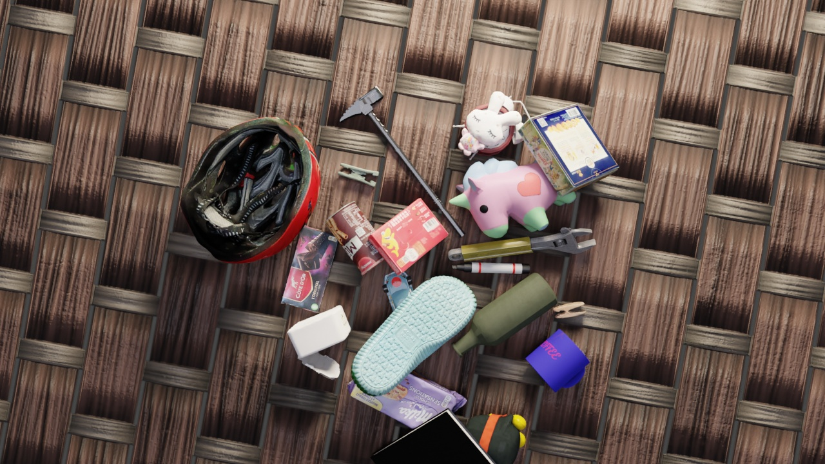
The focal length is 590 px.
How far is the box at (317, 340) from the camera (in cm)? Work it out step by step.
Edge pixels: (311, 316), (337, 378)
True size across the view ≈ 12.2 cm
Size in pixels = √((337 - 311)² + (378 - 316)²) = 67 px
Depth = focal length · true size / size in pixels = 590 · 12.2 / 67 = 107.4 cm
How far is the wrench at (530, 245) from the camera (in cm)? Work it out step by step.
Edge pixels: (448, 252), (596, 241)
True size across the view ≈ 27.6 cm
Size in pixels = √((596 - 448)² + (252 - 241)²) = 148 px
Depth = focal length · true size / size in pixels = 590 · 27.6 / 148 = 110.0 cm
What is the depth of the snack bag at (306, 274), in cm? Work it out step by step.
Edge pixels: (321, 230), (299, 308)
True size across the view ≈ 15.2 cm
Size in pixels = √((321 - 299)² + (308 - 230)²) = 81 px
Depth = focal length · true size / size in pixels = 590 · 15.2 / 81 = 110.7 cm
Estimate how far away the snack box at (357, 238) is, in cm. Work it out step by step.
Edge pixels: (338, 210), (377, 264)
True size across the view ≈ 12.4 cm
Size in pixels = √((377 - 338)² + (264 - 210)²) = 67 px
Depth = focal length · true size / size in pixels = 590 · 12.4 / 67 = 109.2 cm
